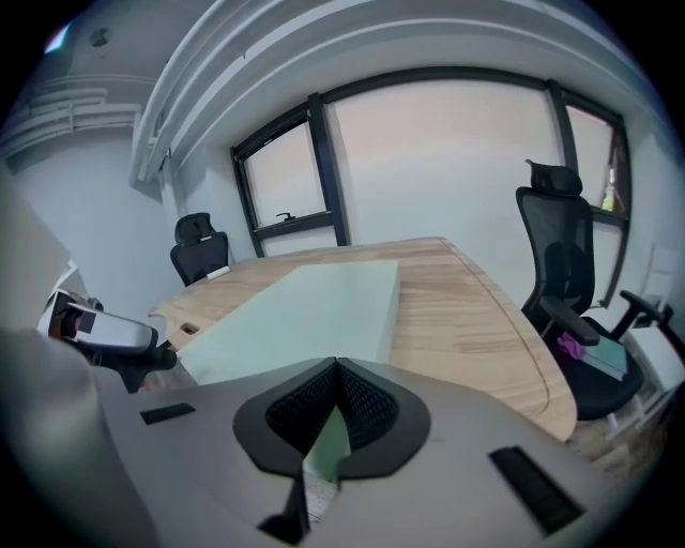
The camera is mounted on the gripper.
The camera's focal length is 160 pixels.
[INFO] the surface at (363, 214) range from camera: 1093 mm
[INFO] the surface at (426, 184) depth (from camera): 857 mm
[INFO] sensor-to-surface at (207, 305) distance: 461 mm
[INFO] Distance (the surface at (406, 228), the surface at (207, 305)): 1143 mm
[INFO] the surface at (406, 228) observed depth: 1022 mm
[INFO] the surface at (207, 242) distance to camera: 1008 mm
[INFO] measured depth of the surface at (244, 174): 1256 mm
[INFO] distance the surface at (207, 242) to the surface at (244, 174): 754 mm
